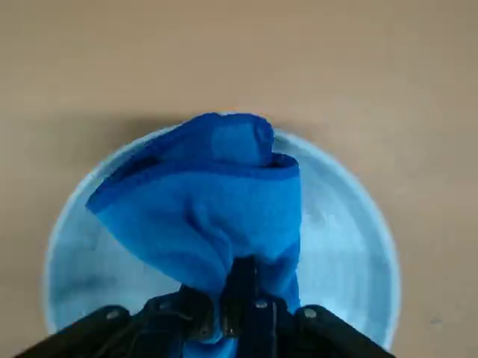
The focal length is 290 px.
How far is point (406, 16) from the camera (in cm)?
16.4
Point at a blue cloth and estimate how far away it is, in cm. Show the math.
Location: (205, 197)
Opposite edges: (89, 209), (300, 213)
Apparent size = sqrt((300 - 89)**2 + (213 - 209)**2) = 211 px
Actual size ~ 10.4 cm
Distance = focal length * actual size / apparent size = 290 * 10.4 / 211 = 14.3 cm
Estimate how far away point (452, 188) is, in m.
0.176
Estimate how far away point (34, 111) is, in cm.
17.4
